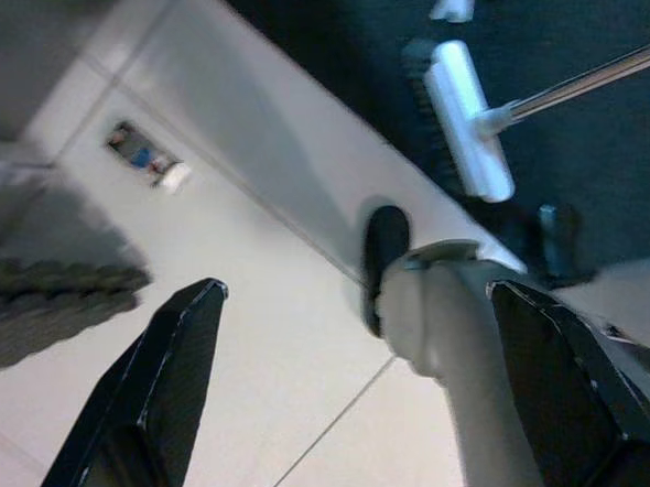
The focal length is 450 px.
Input: Which one's further back, pixel (162, 11) or pixel (99, 448)?
Output: Pixel (162, 11).
Input: Which one's further back, pixel (106, 242) or pixel (546, 313)?
Output: Pixel (106, 242).
Input: is pixel (103, 324) further away than 100 cm from cam
Output: No.
Input: please estimate depth for pixel (182, 42)
(Unit: cm)
Output: Approx. 64.8 cm.
Input: How far back from the lens is pixel (348, 268) in cm?
Output: Approx. 69.1 cm.
Input: Checking: how far is pixel (106, 242) from pixel (348, 268) in cm?
Output: Approx. 37.8 cm.
